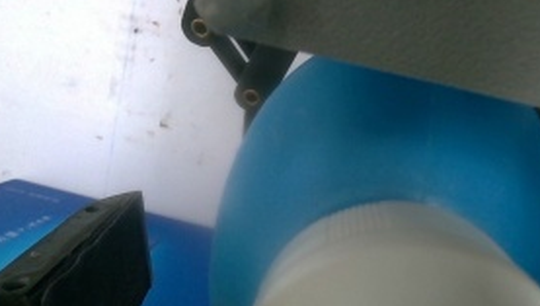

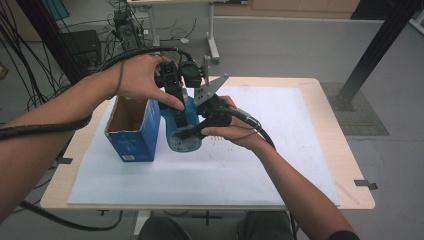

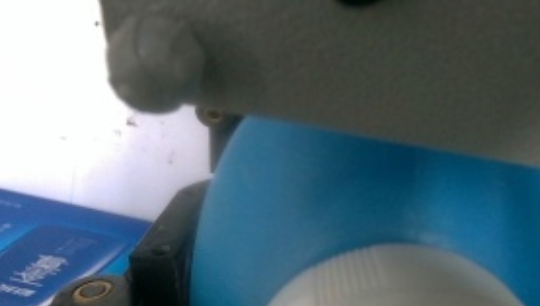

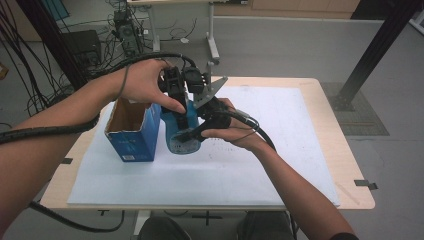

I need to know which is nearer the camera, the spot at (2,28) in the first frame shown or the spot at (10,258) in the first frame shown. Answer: The spot at (10,258) in the first frame shown.
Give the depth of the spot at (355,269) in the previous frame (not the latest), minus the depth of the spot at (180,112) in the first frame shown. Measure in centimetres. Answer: -29.6cm.
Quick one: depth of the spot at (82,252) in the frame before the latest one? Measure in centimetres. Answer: ~28.7cm.
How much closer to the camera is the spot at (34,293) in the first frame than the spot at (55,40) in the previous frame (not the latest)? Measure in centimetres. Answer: 26.4cm.
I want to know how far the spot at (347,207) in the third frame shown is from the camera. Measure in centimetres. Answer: ~6.5cm.
